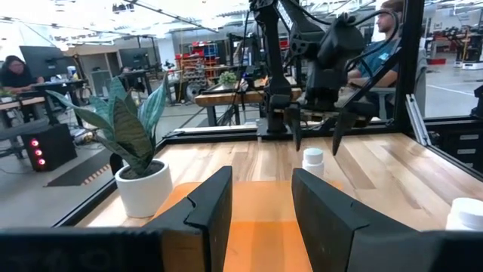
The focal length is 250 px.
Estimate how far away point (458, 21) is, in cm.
408.2
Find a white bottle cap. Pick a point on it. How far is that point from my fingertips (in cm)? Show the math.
Where the fingertips would meet: at (266, 180), depth ≈ 11.0 cm
White bottle cap: at (312, 153), depth ≈ 46.9 cm
Ahead = object depth - fingertip depth = 46.9 - 11.0 = 35.9 cm
Right of the fingertips ≈ 12.3 cm
Down from the fingertips ≈ 1.1 cm
Straight-line distance = √(ahead² + right² + down²) = √(35.9² + 12.3² + 1.1²) = 38.0 cm
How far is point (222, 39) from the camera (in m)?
4.883
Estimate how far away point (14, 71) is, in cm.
338.3
